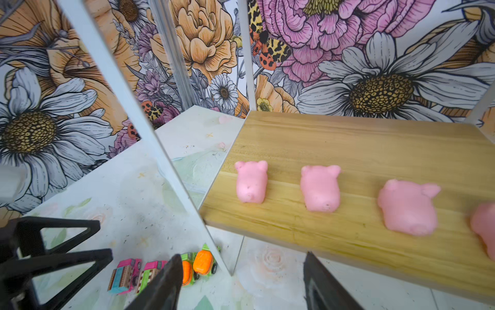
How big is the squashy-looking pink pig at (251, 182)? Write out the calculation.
Actual span ≈ 3.7 cm
Opposite edges: (251, 161), (251, 202)
Apparent span = 202 - 161 = 41 px
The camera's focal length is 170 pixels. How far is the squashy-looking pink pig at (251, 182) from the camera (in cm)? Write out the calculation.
Distance = focal length · actual span / apparent span = 170 · 3.7 / 41 = 15.3 cm
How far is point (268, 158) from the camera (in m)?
0.21
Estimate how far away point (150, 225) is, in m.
0.36
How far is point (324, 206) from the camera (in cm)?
14.0
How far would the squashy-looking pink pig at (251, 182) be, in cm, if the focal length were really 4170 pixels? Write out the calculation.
Distance = focal length · actual span / apparent span = 4170 · 3.7 / 41 = 376.3 cm
